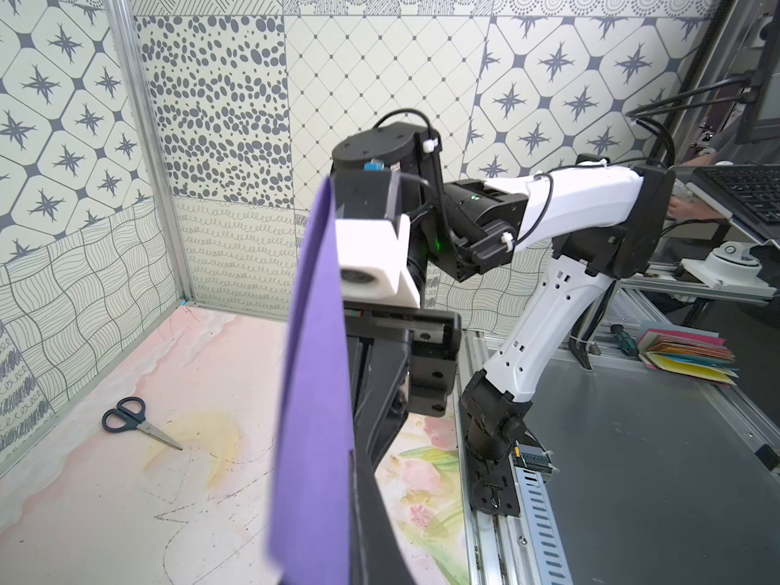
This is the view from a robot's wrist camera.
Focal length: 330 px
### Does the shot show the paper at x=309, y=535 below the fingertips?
Yes.

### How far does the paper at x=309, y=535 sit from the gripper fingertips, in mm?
34mm.

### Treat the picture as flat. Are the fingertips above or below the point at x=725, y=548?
Above.

